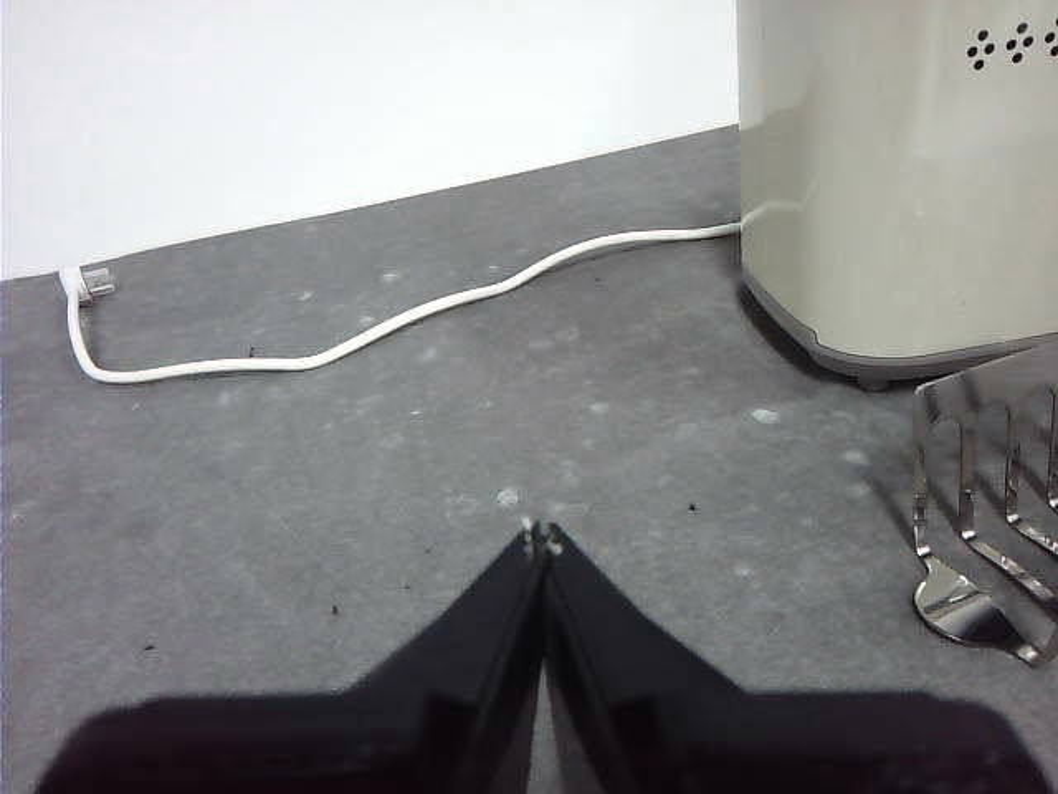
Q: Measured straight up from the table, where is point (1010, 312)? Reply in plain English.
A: It's 4.0 centimetres up.
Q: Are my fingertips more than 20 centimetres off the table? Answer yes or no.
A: No.
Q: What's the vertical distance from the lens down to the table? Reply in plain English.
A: It's 21.4 centimetres up.
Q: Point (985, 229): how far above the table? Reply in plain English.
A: It's 8.0 centimetres up.
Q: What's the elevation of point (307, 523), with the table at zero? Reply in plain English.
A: It's 0.0 centimetres up.
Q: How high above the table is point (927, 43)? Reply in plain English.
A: It's 15.1 centimetres up.
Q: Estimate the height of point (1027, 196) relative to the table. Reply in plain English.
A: It's 9.1 centimetres up.
